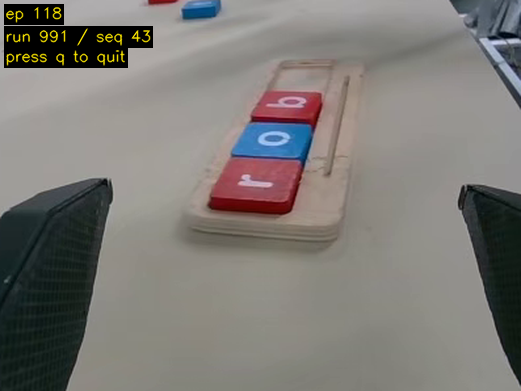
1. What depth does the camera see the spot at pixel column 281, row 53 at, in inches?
13.3 inches.
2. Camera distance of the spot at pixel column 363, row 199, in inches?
7.9 inches.
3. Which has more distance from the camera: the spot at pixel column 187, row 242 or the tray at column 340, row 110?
The tray at column 340, row 110.
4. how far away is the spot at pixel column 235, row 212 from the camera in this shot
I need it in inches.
7.4 inches.
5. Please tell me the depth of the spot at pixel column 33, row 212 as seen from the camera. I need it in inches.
3.0 inches.
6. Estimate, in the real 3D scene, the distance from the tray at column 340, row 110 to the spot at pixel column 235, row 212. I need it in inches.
3.6 inches.
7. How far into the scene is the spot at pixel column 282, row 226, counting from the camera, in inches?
7.1 inches.
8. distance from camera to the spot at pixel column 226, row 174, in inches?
7.9 inches.
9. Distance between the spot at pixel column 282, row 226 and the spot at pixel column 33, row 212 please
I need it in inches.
4.4 inches.
